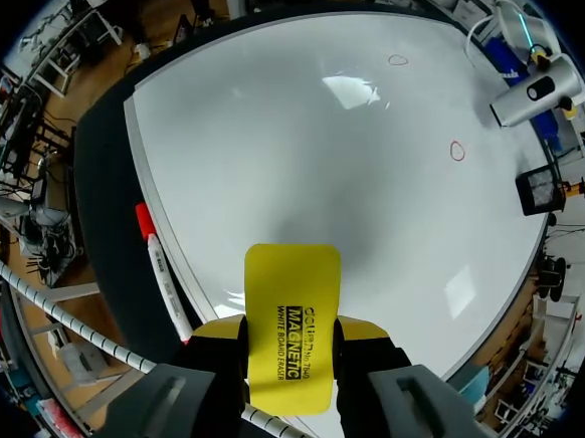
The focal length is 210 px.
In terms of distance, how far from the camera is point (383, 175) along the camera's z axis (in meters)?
0.197

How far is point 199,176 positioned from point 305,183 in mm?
102

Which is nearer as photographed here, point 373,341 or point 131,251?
point 373,341

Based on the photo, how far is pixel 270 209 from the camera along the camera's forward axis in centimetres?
18.7

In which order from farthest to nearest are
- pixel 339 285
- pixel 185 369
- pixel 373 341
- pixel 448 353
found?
pixel 448 353
pixel 339 285
pixel 373 341
pixel 185 369

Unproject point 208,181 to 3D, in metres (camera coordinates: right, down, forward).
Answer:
(-0.080, -0.036, 0.189)

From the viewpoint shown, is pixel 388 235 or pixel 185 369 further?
pixel 388 235

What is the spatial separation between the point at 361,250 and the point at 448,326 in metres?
0.160

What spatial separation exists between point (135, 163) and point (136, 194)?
0.039 m

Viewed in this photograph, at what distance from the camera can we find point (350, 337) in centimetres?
7.5

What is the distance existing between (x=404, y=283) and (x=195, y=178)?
0.756ft

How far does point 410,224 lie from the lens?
0.191 meters

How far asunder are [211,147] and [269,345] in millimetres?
184

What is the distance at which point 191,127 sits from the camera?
19.6 centimetres

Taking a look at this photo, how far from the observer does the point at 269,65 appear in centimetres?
21.2

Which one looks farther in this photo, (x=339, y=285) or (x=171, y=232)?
(x=171, y=232)

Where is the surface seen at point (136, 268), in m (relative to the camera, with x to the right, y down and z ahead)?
(-0.165, 0.051, 0.174)

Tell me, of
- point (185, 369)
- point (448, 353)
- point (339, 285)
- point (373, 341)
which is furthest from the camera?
point (448, 353)

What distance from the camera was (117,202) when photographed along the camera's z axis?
18.2 cm

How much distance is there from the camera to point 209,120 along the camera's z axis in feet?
0.649

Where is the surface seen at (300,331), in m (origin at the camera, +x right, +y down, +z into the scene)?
(0.003, 0.050, 0.086)

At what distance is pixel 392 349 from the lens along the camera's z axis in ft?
0.205

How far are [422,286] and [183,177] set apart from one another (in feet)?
0.882
